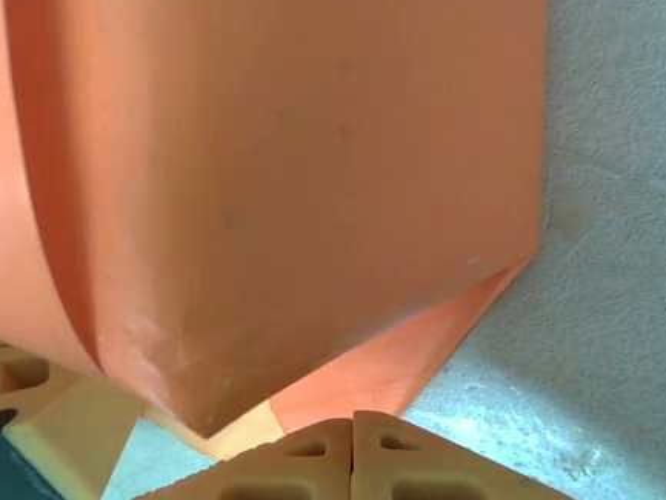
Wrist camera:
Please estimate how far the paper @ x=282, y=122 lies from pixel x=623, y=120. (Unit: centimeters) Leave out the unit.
5.7
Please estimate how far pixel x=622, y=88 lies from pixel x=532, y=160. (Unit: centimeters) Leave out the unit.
1.6
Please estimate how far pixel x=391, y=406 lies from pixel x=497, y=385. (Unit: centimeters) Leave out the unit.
2.2
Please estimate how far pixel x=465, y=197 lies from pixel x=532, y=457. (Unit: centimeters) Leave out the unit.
5.5
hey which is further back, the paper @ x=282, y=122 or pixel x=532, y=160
pixel x=532, y=160
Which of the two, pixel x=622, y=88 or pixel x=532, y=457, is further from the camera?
pixel x=532, y=457
